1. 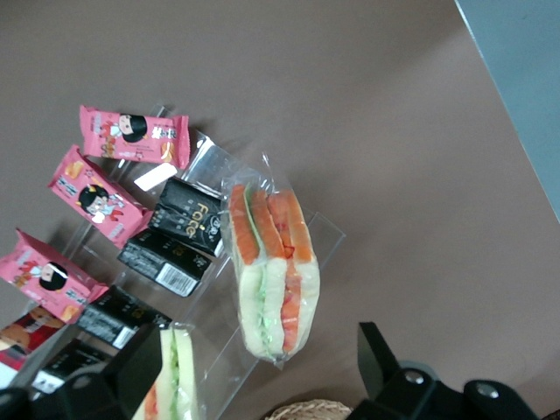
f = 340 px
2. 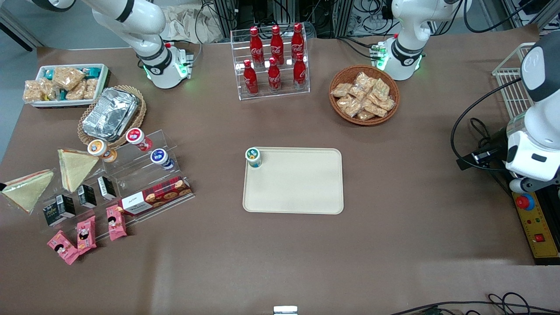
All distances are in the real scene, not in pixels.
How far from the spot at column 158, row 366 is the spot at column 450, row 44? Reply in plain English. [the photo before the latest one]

~47.7 cm

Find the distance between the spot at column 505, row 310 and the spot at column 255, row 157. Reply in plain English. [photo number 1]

About 40.5 cm apart.

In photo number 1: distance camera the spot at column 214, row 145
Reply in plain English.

42.5 cm.

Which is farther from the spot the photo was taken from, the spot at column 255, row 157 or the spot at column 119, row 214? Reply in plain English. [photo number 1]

The spot at column 255, row 157 is more distant.

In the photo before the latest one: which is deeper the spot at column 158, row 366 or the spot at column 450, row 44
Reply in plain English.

That's the spot at column 450, row 44.

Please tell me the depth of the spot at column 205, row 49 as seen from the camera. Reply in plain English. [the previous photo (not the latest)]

Roughly 41.5 cm.

